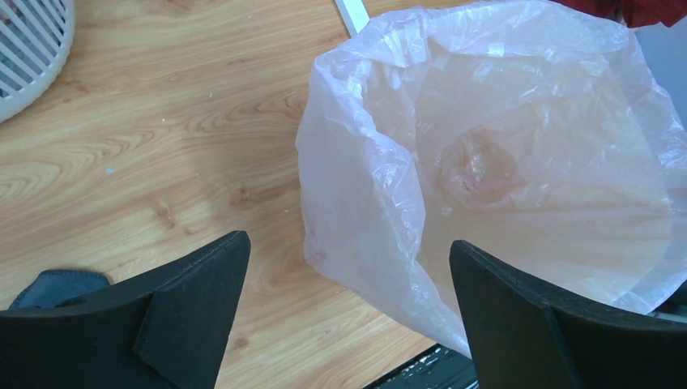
Starting at the middle of the photo, does the path to the trash bag located at [492, 137] head towards or away from the left border? Return JSON.
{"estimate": "away from"}
After a pan to centre the trash bag located at [492, 137] that stops halfway, on which side of centre does the trash bag located at [492, 137] remain, left or right? Return JSON.
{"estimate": "right"}
